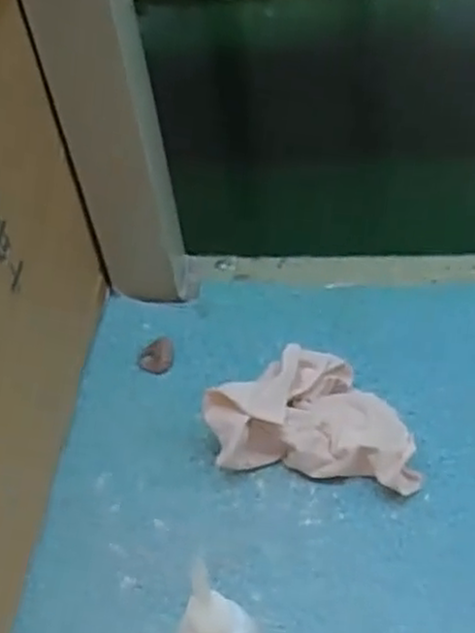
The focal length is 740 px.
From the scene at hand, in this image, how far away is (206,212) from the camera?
0.856m

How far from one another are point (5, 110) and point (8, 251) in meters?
0.056

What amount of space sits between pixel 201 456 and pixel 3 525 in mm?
102

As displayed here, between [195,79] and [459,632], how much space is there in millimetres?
670

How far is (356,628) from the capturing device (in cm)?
29.2

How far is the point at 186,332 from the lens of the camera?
0.422 metres

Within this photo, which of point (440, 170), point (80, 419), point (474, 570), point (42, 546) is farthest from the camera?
point (440, 170)

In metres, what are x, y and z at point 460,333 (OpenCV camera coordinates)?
(0.124, 0.010, 0.404)

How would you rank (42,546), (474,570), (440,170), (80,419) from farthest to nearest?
(440,170) > (80,419) > (42,546) > (474,570)

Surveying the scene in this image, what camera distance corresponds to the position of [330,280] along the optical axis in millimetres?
447

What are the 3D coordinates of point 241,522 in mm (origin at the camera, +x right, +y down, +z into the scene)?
(2, 96, 338)

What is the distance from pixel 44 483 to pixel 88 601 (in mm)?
61

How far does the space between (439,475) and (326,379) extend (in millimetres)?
72

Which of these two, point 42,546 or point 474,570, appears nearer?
point 474,570

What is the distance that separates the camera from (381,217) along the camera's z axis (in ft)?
2.713

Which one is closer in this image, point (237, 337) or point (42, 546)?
point (42, 546)

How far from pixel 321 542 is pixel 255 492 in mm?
42

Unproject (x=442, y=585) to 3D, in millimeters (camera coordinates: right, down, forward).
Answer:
(88, 115, 300)

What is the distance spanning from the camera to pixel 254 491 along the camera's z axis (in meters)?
0.349

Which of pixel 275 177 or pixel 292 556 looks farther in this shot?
pixel 275 177

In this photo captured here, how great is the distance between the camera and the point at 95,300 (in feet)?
1.412

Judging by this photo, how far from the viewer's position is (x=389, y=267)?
45.7 cm

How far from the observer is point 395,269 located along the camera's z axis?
1.484 feet
